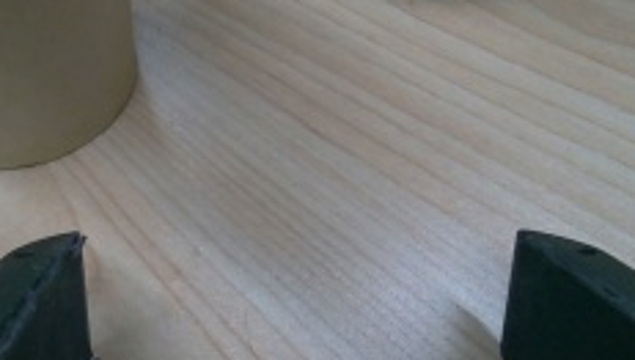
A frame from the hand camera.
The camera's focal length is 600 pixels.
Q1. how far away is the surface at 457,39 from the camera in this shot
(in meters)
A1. 0.150 m

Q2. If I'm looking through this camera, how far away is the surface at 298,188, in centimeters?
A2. 12.1 cm

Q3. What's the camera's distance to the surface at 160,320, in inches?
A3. 4.0 in

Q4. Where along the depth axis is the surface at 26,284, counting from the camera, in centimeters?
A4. 6.9 cm

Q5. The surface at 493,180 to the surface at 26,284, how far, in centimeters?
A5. 9.3 cm

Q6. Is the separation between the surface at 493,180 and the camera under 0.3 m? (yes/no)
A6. Yes

